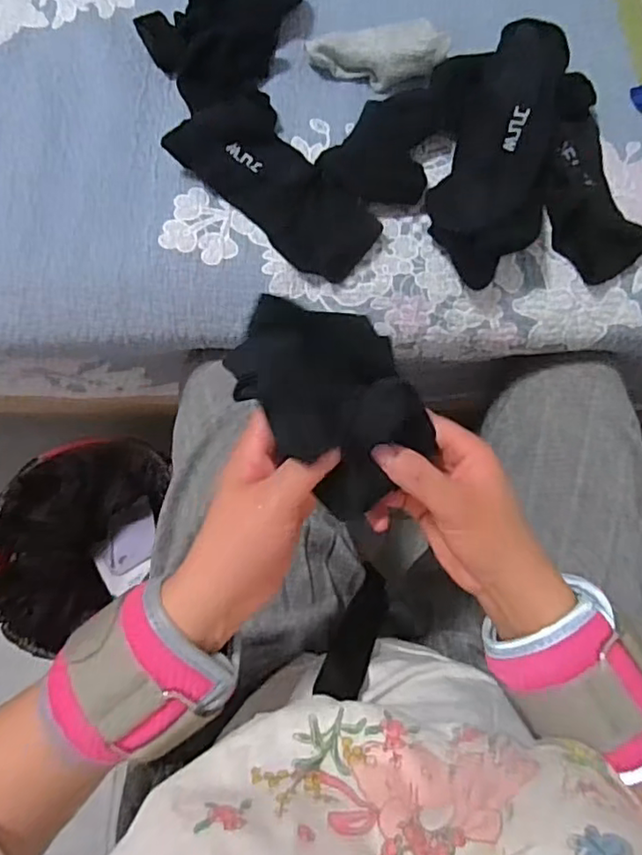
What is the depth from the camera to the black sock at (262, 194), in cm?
50.9
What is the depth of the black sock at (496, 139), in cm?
49.5
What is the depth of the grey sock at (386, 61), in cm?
54.6
